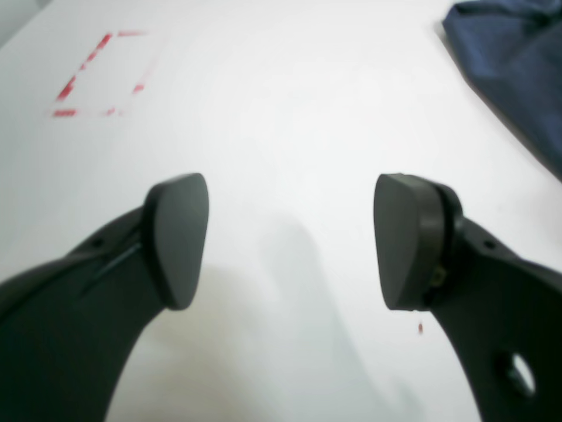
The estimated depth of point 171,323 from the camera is 17 cm.
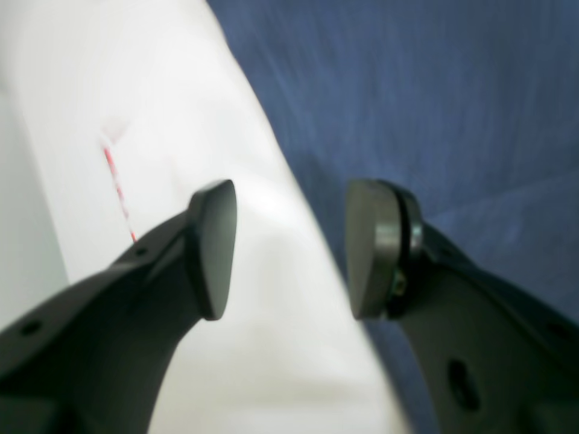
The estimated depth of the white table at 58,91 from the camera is 40 cm.
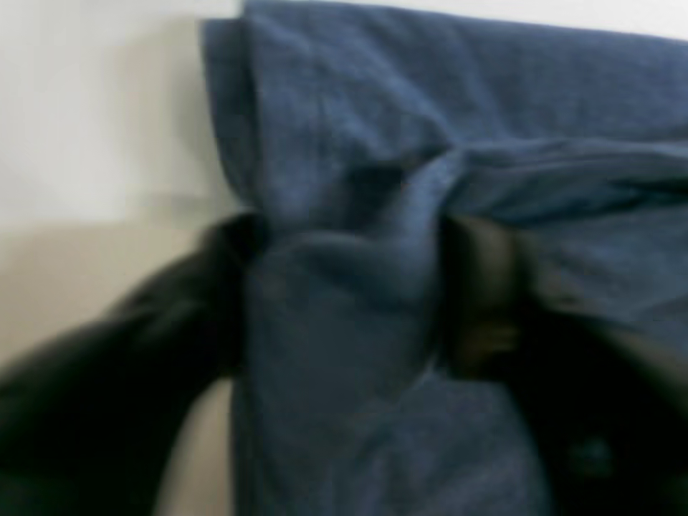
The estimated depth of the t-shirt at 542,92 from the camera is 12 cm.
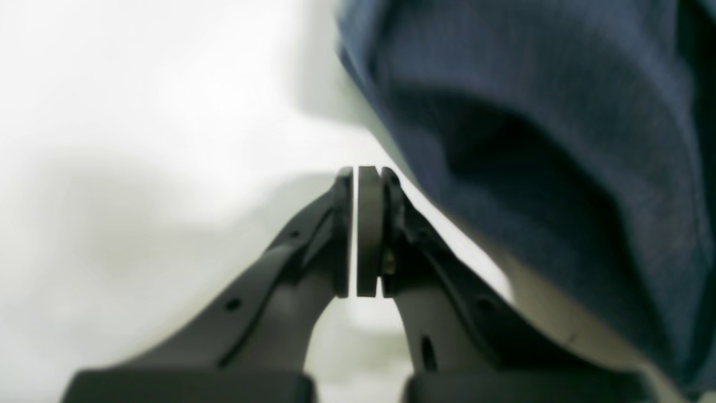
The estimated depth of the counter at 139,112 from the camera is 14 cm.
